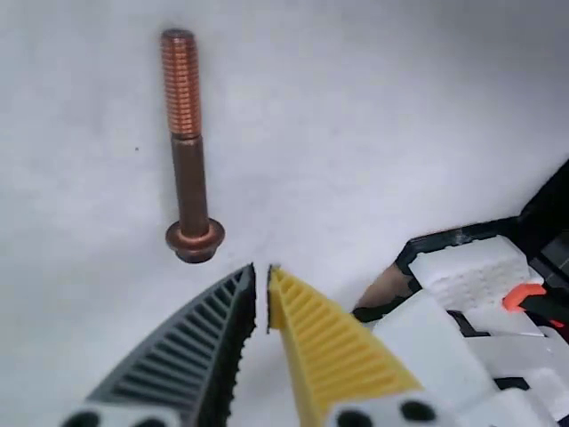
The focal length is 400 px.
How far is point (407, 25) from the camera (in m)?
0.136
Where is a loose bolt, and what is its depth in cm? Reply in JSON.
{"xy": [188, 151], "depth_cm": 13.1}
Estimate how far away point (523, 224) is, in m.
0.217
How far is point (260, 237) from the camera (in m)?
0.173
